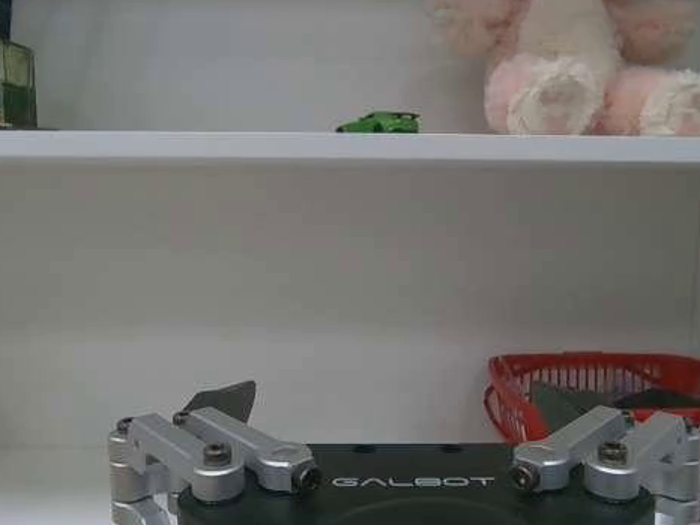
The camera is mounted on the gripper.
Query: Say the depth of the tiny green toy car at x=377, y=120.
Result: Approx. 488 mm.
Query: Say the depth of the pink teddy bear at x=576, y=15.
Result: Approx. 528 mm.
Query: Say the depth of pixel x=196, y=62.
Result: Approx. 650 mm.
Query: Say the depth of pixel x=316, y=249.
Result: Approx. 675 mm.
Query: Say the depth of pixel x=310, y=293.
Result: Approx. 682 mm.
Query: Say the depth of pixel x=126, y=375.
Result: Approx. 694 mm.
